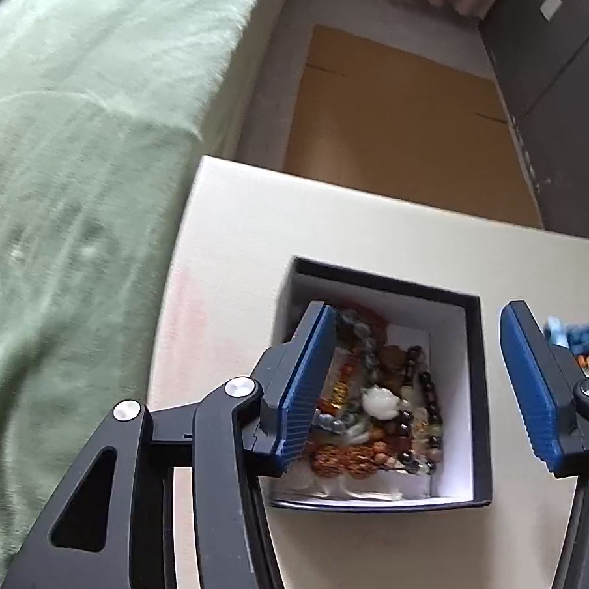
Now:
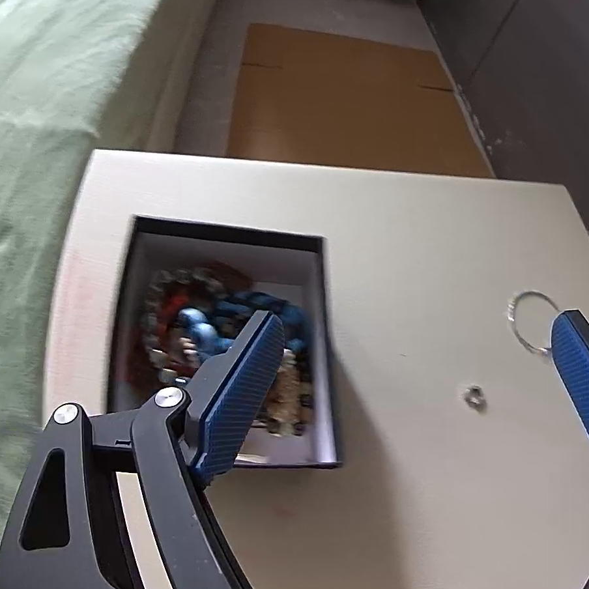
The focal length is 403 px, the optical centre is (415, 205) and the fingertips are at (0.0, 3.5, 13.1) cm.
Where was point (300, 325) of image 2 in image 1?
[429, 370]
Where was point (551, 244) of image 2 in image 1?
out of view
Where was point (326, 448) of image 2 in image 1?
[461, 487]
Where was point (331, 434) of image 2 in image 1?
[470, 476]
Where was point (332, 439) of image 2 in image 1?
[471, 480]
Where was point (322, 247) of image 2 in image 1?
[479, 306]
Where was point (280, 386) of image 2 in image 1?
[414, 428]
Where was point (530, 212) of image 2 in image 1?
out of view
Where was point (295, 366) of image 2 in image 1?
[426, 409]
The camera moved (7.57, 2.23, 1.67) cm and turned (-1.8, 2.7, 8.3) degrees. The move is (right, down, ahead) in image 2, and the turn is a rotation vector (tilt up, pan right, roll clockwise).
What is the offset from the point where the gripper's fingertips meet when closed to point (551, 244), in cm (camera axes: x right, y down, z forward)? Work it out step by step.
Same point in image 1: out of view, so can't triangulate
Depth by eye ≈ 34.9 cm
Right of the camera ≈ 12.3 cm
Down from the camera ≈ 3.5 cm
Offset = (right, down, depth) − fingertips = (12.3, 3.5, 34.9) − (0.0, 3.5, 13.1) = (12.3, 0.0, 21.8) cm
Would closing now pinch that exact spot? no
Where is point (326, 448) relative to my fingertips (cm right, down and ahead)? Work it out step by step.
Same point in image 1: (461, 487)
Lens distortion: too large to triangulate
Depth by eye ≈ 15.8 cm
Right of the camera ≈ -4.1 cm
Down from the camera ≈ 11.2 cm
Offset = (right, down, depth) − fingertips = (-4.1, 11.2, 15.8) − (0.0, 3.5, 13.1) = (-4.1, 7.7, 2.7) cm
Would closing now pinch that exact spot? no
